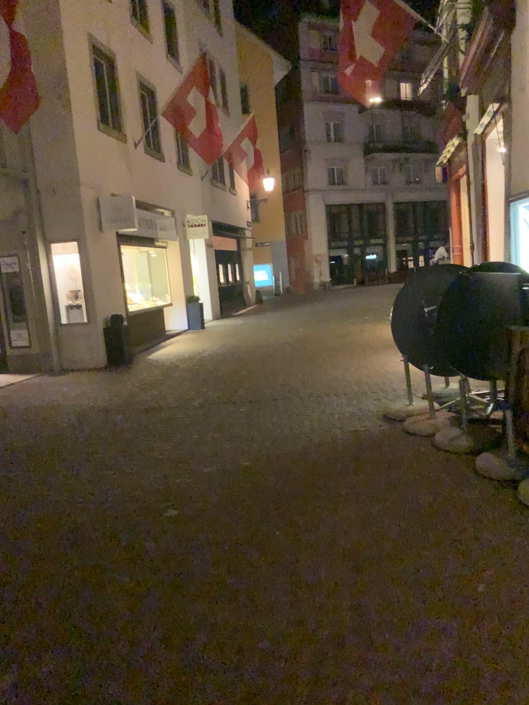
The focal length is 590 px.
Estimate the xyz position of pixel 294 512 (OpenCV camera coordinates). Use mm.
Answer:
(187, 992, 3477)

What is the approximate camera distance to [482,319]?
4500mm

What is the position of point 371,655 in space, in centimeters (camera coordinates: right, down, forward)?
(40, 115, 217)

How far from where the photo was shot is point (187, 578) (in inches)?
114

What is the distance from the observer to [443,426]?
4570mm

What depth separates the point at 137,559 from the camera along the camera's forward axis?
319 cm

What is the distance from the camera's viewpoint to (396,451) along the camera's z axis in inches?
168

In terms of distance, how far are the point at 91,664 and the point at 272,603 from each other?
783 mm

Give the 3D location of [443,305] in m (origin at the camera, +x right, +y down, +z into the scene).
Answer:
(1.47, -0.32, 4.79)

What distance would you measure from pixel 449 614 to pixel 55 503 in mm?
2858

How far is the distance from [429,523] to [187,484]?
1.80 metres

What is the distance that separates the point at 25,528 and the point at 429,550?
8.35 ft

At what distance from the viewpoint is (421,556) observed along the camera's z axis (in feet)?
9.14

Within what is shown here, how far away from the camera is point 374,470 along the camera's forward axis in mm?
3963

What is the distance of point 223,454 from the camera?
15.6ft

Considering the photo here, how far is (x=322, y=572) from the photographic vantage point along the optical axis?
277 centimetres

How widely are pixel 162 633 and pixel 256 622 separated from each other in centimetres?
40
